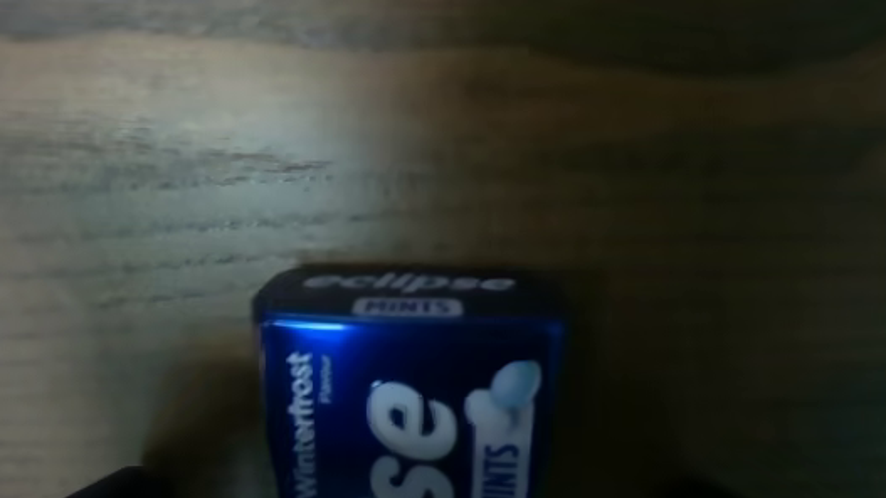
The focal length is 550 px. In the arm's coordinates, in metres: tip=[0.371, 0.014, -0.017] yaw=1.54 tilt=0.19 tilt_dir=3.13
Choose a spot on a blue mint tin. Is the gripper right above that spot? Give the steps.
Blue mint tin: at (412, 421)
Spot straight below the gripper: (419, 470)
Gap right in the image: about -0.001 m
Gap up in the image: about 0.027 m
Image right, in the arm's axes = (cos(yaw), sin(yaw)) = (cos(1.54), sin(1.54)) = (0.031, 1.000)
Image up, in the arm's axes = (-sin(yaw), cos(yaw)) = (-1.000, 0.031)
Move = gap right * image right + gap up * image up = -0.001 * (0.031, 1.000) + 0.027 * (-1.000, 0.031) = (-0.027, 0.000) m
Goal = tip + move = (0.371, 0.014) + (-0.027, 0.000) = (0.344, 0.014) m
Length of the move = sqrt((-0.027)^2 + 0.000^2) = 0.027 m
Lined up (within 0.02 m)? 0.027 >= 0.02, so no
